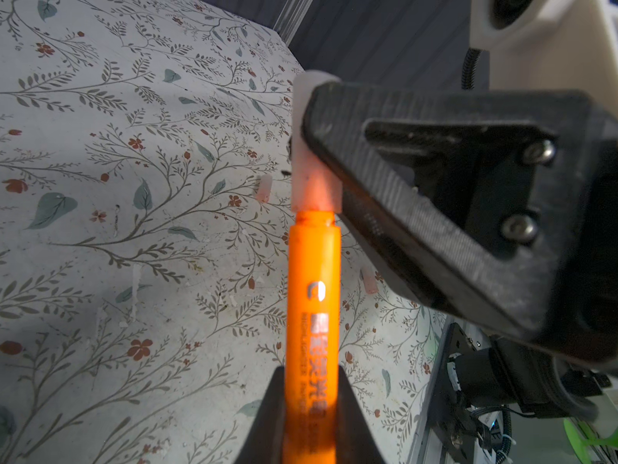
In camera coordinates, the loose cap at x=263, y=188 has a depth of 33 centimeters.
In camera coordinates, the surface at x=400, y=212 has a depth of 7 centimeters.
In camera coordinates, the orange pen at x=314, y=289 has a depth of 7 centimeters.
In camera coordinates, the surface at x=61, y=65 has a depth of 25 centimeters.
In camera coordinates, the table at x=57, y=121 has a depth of 22 centimeters.
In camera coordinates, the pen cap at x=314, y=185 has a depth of 7 centimeters.
